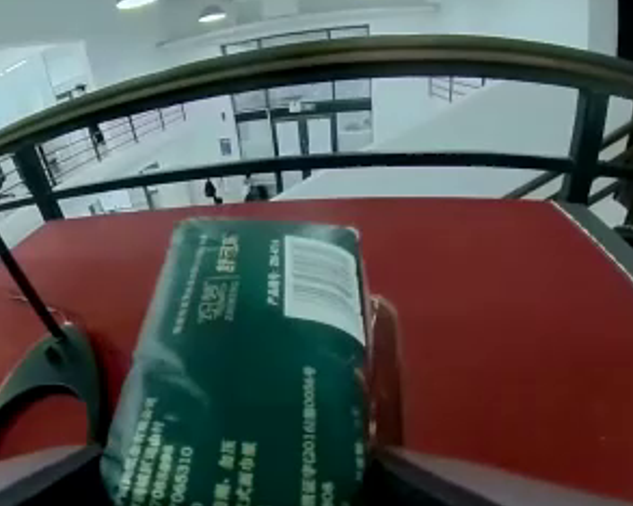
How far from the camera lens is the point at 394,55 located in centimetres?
55.8

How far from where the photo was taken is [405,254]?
47.2 cm

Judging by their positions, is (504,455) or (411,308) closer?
(504,455)

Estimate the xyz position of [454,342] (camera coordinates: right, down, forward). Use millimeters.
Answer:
(141, 86, 322)

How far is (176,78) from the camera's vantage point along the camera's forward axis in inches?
23.09

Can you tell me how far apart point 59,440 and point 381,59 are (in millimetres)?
716

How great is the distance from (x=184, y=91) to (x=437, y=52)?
19.08 inches

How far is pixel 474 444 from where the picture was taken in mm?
227

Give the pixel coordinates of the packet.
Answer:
[243, 381]

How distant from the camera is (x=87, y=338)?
0.956 ft

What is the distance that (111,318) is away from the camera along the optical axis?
34.9 cm

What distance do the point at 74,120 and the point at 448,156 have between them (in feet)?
2.799

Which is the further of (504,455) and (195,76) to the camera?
(195,76)

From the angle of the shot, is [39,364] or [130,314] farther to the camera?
[130,314]

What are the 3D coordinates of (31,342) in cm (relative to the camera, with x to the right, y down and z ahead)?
(-36.2, 11.1, 30.2)

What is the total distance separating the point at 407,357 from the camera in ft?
1.006

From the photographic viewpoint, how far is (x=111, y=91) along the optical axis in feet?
1.964

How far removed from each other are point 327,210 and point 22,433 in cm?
56.4
